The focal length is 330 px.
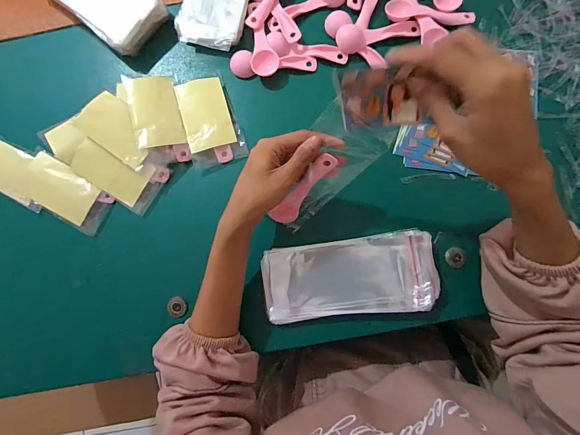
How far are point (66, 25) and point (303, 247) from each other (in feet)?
1.51

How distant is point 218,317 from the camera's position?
343mm

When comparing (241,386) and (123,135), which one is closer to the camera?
(241,386)

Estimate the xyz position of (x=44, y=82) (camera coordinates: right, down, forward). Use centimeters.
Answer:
(-35.6, -19.7, 48.1)

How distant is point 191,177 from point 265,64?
176 mm

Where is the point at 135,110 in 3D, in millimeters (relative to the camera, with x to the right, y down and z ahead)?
(-191, -133, 409)

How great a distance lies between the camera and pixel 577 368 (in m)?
0.28

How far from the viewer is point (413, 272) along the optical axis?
0.37m

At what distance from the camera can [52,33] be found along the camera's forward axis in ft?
1.53

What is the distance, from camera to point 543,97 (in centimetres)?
40.3

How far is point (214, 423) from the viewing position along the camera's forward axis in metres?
0.32

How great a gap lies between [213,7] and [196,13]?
0.082 ft

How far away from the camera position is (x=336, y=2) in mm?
435

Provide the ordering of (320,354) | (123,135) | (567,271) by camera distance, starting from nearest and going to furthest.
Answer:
(567,271)
(123,135)
(320,354)

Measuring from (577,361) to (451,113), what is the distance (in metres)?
0.24

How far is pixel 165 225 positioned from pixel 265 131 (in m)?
0.18

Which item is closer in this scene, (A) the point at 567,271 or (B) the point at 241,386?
(A) the point at 567,271

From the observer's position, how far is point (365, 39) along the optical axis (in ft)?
1.39

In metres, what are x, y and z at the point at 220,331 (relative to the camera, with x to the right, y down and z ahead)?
(-0.072, 0.119, 0.346)

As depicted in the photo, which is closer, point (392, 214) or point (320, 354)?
point (392, 214)

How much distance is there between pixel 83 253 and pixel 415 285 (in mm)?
414

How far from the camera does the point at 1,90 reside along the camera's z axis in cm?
46.6

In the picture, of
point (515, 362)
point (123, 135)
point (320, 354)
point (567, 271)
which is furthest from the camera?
point (320, 354)
